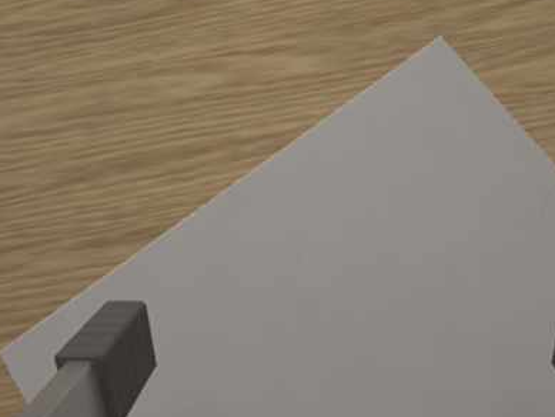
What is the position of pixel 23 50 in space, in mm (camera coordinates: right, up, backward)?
(-149, 95, -234)

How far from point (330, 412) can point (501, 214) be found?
0.085m

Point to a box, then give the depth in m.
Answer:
(370, 330), 0.121 m

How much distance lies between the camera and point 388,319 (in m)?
0.120

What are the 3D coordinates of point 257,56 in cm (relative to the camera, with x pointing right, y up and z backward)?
(-1.1, 9.0, -21.5)

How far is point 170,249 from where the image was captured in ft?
0.433

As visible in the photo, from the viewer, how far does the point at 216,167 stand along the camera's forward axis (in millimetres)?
211

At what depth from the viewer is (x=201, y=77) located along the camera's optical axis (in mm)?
218

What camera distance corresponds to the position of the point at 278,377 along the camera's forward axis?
0.403ft

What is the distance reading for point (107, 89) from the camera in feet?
0.736

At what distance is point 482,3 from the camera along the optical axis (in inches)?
7.95

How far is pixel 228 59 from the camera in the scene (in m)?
0.217
